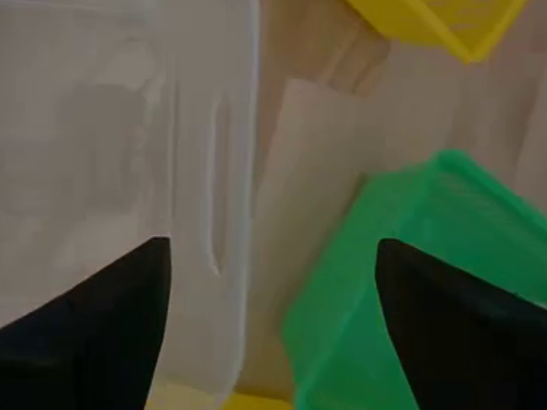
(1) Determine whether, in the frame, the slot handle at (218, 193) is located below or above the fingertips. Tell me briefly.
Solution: The slot handle at (218, 193) appears above the fingertips in the frame.
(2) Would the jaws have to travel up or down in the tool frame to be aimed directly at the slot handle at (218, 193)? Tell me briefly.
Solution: The gripper should go down.
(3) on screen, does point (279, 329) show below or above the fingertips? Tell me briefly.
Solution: Point (279, 329) appears below the fingertips in the image.
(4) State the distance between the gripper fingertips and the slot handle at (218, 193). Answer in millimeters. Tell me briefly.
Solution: Distance is 102 millimetres.
